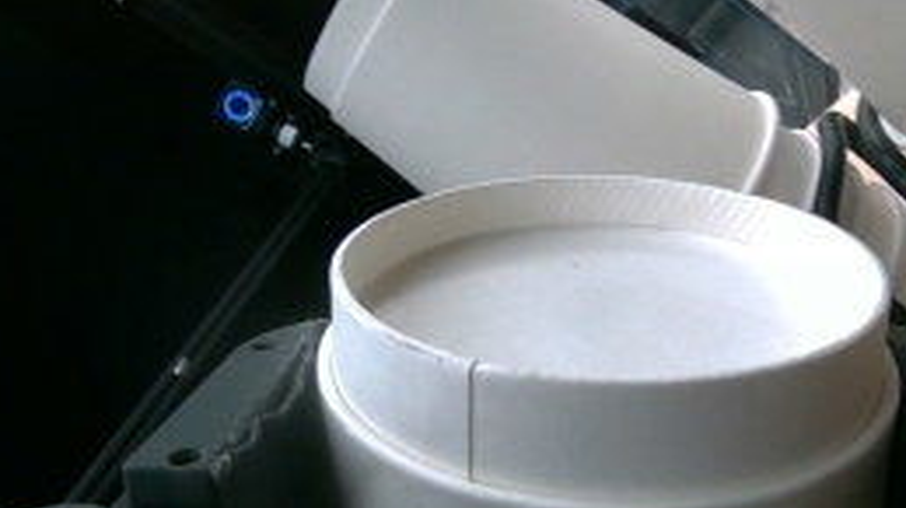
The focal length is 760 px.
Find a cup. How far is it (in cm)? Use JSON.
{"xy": [603, 488], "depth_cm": 6.6}
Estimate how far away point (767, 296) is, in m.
0.090
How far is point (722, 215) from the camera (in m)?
0.109
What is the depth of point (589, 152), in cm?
19.1
